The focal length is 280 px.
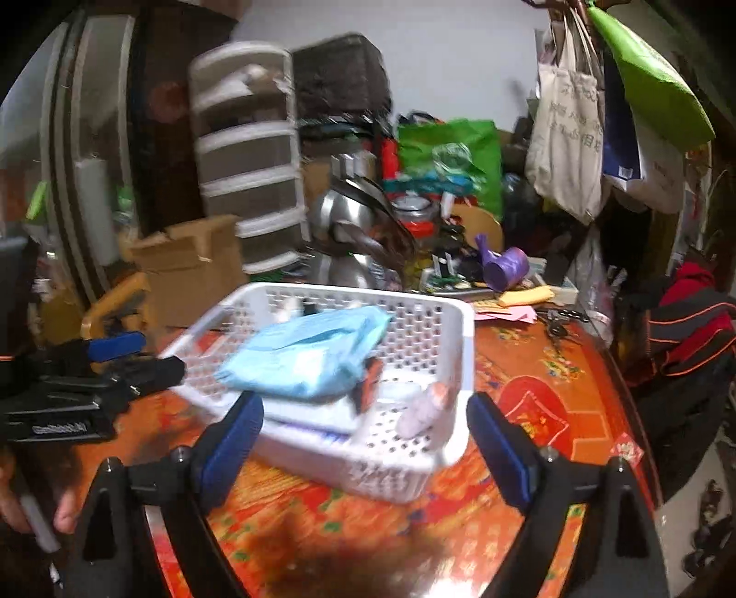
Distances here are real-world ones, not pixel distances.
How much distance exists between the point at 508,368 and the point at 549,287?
25.2 centimetres

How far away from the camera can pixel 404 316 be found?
342 millimetres

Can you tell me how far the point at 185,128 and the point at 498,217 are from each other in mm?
1323

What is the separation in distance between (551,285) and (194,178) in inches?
52.64

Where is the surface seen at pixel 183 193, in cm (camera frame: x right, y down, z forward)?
(-76.1, -51.4, 92.8)

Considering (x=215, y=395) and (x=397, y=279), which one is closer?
(x=215, y=395)

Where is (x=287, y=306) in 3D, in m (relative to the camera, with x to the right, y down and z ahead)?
(-0.094, -0.011, 0.335)

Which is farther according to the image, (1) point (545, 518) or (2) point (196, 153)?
(2) point (196, 153)

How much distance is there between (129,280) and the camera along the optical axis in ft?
1.75

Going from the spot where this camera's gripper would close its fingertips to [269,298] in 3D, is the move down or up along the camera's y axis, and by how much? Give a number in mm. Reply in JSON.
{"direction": "up", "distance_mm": 61}

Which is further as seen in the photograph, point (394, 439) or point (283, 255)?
point (283, 255)

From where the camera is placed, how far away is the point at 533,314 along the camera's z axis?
0.46 meters

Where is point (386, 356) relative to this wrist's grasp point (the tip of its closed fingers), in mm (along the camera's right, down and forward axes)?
(28, 18, 248)

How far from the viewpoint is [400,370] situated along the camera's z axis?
378 millimetres

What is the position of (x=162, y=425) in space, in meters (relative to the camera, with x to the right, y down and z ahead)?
(-0.297, 0.161, 0.313)

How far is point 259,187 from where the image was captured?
0.51 meters

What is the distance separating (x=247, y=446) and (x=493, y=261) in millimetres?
527

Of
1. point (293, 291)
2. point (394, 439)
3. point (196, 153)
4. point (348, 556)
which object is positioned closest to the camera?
point (348, 556)

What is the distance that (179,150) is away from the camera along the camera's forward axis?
0.83m

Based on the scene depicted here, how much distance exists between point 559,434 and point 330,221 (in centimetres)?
42.3

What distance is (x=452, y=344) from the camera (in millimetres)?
319

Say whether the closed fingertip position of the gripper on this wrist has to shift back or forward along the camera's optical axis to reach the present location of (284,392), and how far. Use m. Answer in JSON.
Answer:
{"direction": "forward", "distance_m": 0.083}

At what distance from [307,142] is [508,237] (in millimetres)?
803

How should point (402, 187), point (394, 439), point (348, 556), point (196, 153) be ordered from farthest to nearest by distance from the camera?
point (402, 187), point (196, 153), point (394, 439), point (348, 556)

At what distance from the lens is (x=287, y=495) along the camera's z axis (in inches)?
9.69

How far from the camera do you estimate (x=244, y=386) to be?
0.22 meters

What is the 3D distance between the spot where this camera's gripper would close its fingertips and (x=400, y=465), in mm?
64
